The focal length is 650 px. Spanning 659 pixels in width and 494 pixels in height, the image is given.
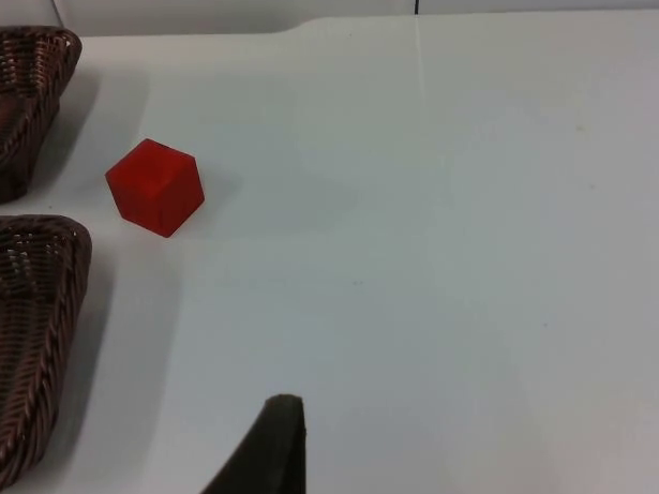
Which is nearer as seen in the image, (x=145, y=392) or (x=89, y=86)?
(x=145, y=392)

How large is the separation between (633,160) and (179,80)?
435 mm

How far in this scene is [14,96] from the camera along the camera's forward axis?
629 mm

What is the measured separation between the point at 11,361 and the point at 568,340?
0.377 meters

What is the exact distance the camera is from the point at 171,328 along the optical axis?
46.8 cm

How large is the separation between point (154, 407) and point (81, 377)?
5.8 centimetres

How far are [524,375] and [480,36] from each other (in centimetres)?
41.0

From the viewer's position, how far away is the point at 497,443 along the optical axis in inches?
15.81

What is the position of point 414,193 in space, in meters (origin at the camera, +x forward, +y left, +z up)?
(0.550, -0.071, 0.045)

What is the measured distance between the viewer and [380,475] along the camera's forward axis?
0.391 metres

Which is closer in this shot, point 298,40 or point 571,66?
point 571,66

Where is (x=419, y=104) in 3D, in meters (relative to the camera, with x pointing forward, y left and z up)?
(0.629, -0.086, 0.136)

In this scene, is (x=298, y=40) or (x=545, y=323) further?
(x=298, y=40)

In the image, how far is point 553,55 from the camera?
674 mm

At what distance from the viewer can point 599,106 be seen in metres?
0.616

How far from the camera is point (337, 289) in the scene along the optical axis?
1.590 ft

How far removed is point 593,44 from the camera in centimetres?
68.4

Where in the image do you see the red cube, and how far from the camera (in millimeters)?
[155, 186], 497 millimeters
